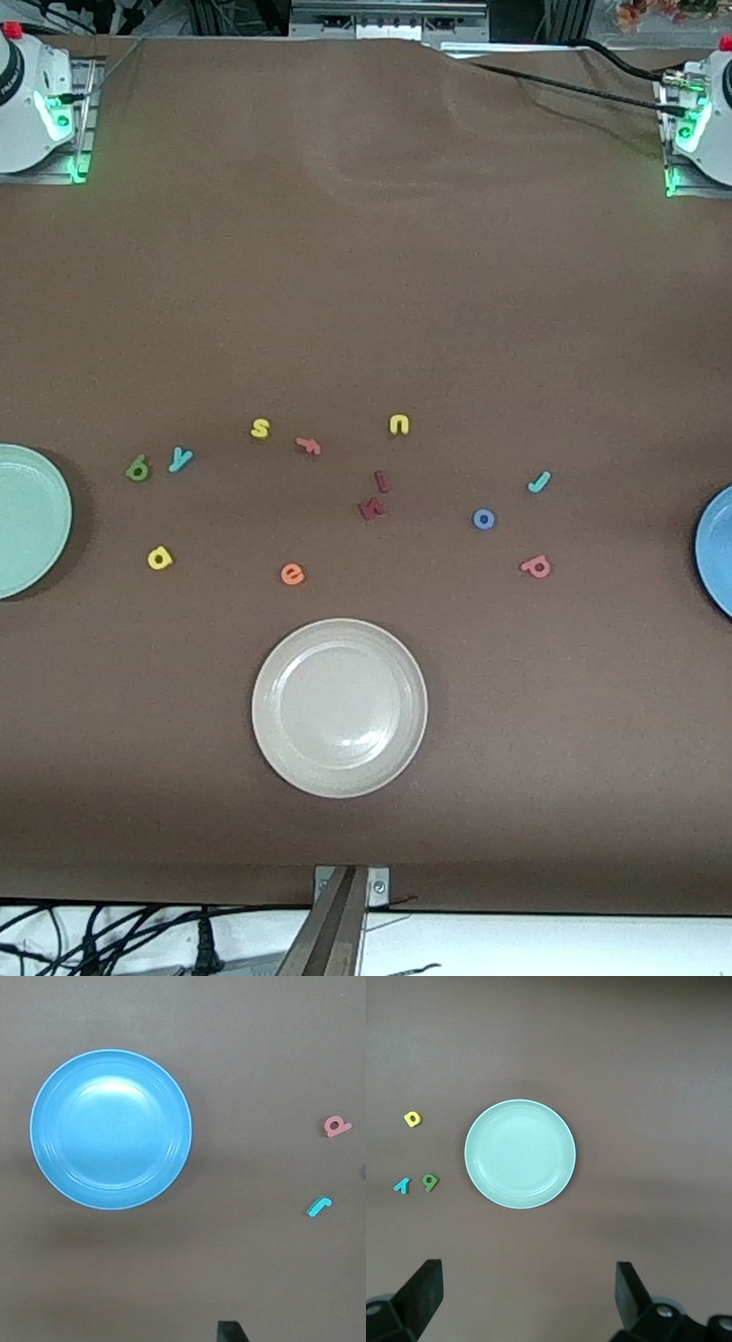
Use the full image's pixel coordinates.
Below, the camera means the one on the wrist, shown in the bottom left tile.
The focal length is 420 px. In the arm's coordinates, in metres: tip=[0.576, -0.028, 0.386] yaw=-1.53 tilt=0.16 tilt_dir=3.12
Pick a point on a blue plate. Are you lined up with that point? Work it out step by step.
Blue plate: pixel (109, 1129)
Spot straight below the gripper: (114, 1146)
Gap right in the image: about -0.006 m
Gap up in the image: about 0.021 m
Image right, in the arm's axes = (cos(yaw), sin(yaw)) = (cos(-1.53), sin(-1.53)) = (0.041, -0.999)
Image up, in the arm's axes = (-sin(yaw), cos(yaw)) = (0.999, 0.041)
Move = gap right * image right + gap up * image up = -0.006 * (0.041, -0.999) + 0.021 * (0.999, 0.041) = (0.021, 0.007) m
Goal = tip + move = (0.576, -0.028) + (0.021, 0.007) = (0.597, -0.021) m
Distance to move = sqrt(0.021^2 + 0.007^2) = 0.022 m
Lined up (within 0.02 m)? 0.022 >= 0.02, so no
